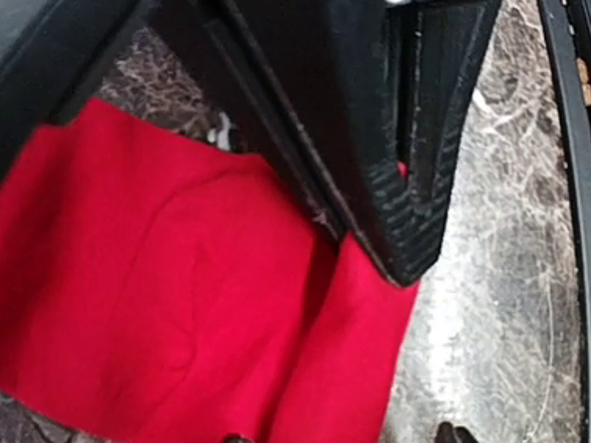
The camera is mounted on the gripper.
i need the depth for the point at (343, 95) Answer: 0.078 m
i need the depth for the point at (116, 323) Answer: 0.120 m
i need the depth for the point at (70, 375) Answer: 0.117 m
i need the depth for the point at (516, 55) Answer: 0.150 m
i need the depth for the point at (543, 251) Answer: 0.134 m
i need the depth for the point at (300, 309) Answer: 0.122 m
